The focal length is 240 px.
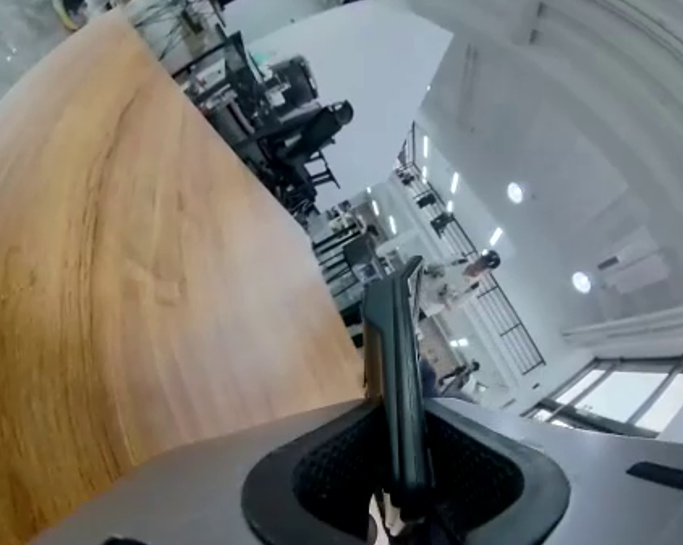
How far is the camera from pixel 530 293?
5.421 metres

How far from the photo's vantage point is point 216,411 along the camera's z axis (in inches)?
9.00

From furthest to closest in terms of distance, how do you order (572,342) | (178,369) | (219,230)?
(572,342) → (219,230) → (178,369)

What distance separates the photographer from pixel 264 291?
0.490 metres

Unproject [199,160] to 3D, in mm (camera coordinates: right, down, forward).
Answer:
(-294, -223, 461)

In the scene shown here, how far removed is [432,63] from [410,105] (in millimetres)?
865

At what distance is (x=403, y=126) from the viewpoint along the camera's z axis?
4.341m

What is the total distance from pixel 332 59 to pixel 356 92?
726mm

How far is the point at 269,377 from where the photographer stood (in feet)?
1.154

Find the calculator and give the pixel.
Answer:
(392, 354)

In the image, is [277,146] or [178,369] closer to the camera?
[178,369]

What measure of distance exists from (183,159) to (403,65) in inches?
159.22

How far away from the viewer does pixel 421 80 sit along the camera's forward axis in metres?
3.361

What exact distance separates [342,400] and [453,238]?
6.515m

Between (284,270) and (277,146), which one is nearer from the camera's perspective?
(284,270)

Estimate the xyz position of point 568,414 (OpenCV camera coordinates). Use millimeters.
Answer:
(3906, 2607, 2776)

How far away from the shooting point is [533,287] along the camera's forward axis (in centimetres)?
543.0

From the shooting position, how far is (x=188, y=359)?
0.776 ft
